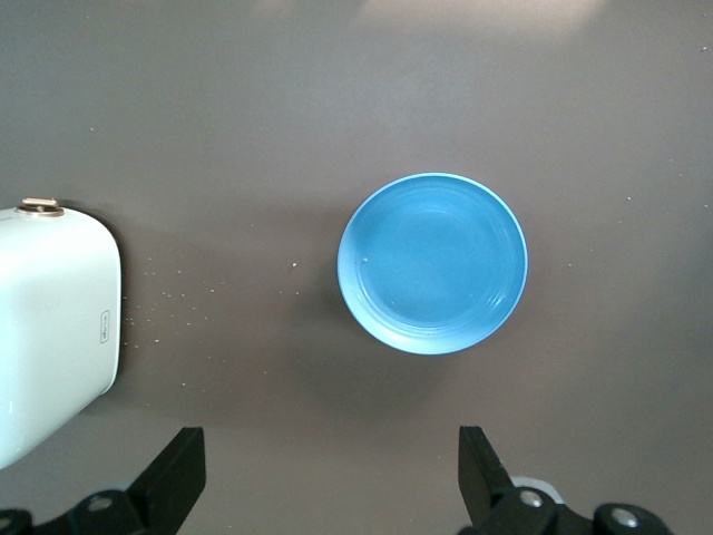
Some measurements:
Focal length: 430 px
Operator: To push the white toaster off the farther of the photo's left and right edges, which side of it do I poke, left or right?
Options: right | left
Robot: left
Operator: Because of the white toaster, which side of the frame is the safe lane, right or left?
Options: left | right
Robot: right
